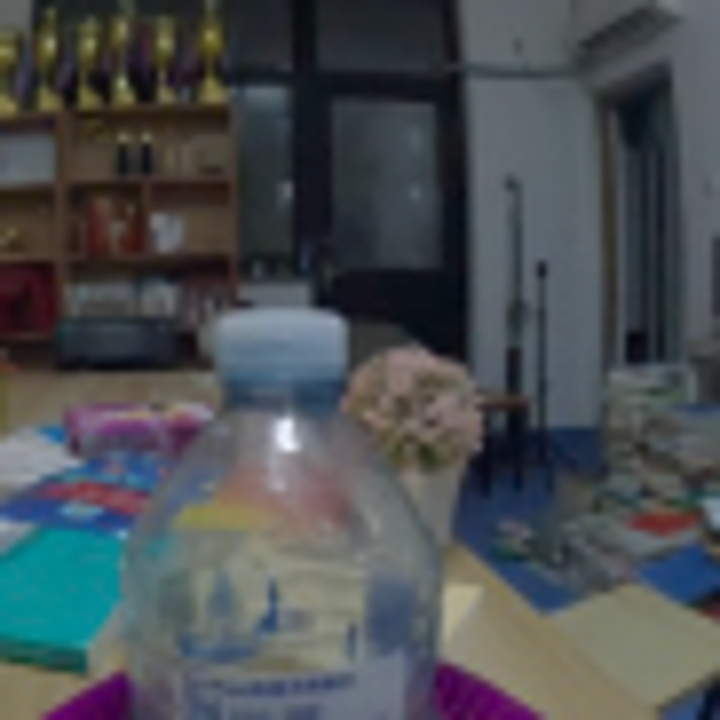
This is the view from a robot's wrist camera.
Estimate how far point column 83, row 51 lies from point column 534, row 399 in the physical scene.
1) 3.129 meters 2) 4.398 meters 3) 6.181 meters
1)
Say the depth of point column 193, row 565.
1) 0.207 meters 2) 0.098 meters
2)
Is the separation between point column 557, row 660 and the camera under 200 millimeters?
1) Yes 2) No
2)
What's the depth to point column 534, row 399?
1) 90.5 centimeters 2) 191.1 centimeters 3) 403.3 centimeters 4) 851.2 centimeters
3)
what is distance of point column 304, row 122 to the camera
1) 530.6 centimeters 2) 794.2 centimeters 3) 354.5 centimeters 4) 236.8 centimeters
3)
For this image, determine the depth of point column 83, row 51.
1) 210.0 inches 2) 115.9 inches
2)
